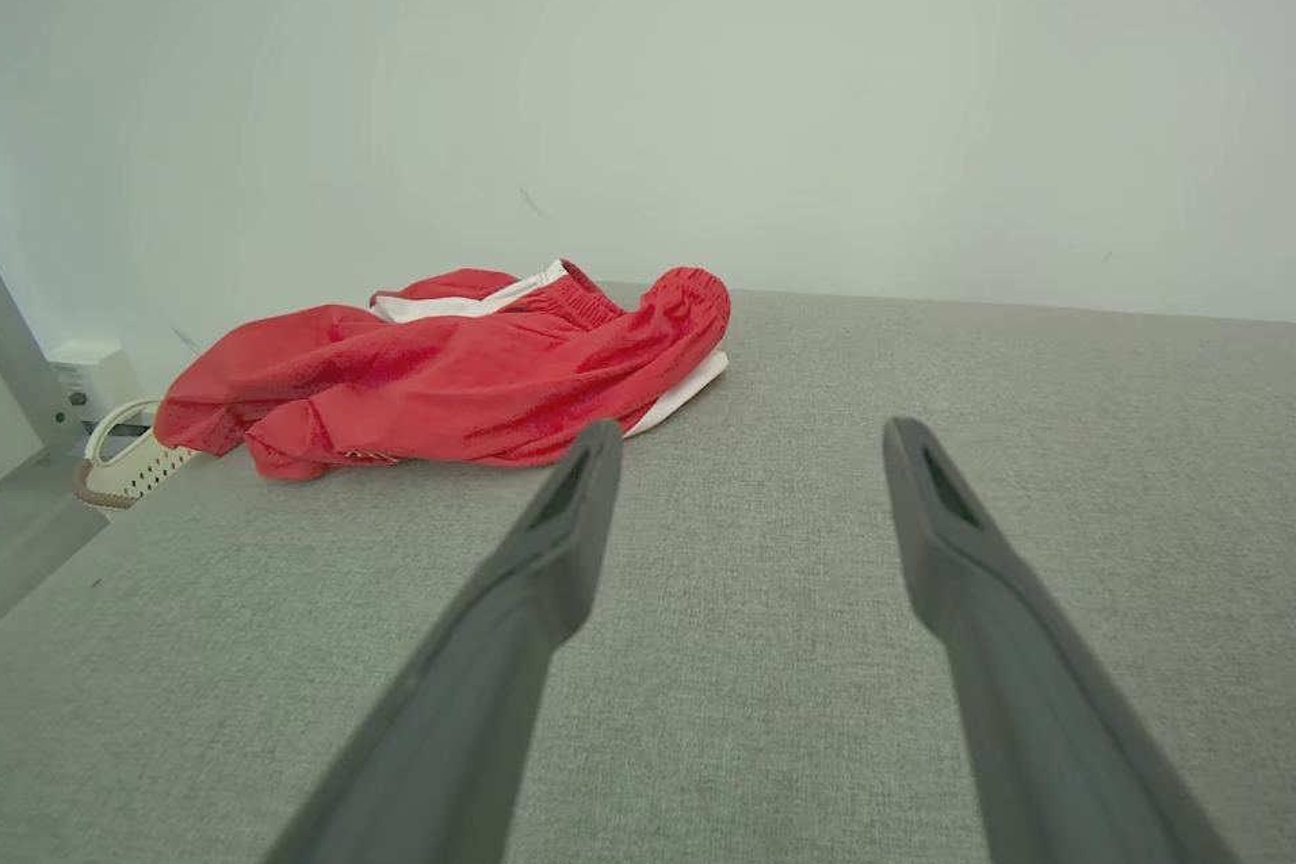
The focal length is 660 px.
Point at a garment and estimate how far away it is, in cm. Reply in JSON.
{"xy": [469, 370], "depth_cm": 29.0}
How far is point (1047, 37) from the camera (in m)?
0.527
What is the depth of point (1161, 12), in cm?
51.1
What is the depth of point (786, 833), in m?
0.176
